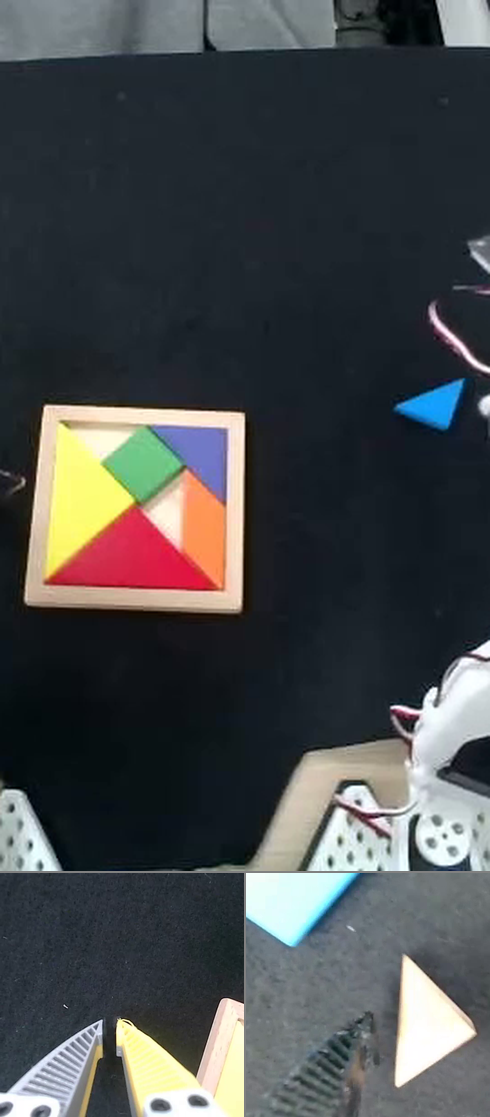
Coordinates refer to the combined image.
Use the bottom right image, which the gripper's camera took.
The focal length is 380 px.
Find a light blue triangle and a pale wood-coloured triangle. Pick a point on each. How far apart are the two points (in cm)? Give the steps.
Light blue triangle: pixel (279, 888), depth ≈ 10.6 cm
Pale wood-coloured triangle: pixel (430, 1024), depth ≈ 12.5 cm
Offset across the image ≈ 5.9 cm
Depth offset = 12.5 - 10.6 = 1.9 cm
Straight-line distance = √(offset across the image² + depth offset²) = √(5.9² + 1.9²) = 6.2 cm
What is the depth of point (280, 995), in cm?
12.7
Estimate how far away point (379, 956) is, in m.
0.123
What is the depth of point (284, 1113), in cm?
8.6
